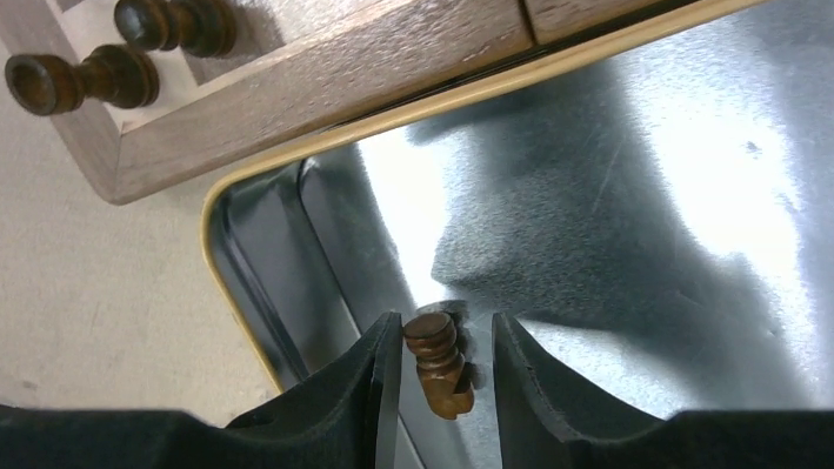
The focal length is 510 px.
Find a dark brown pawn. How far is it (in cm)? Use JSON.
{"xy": [187, 21], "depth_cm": 11.9}
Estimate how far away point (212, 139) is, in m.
0.145
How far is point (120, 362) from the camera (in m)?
0.230
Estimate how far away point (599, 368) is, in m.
0.172
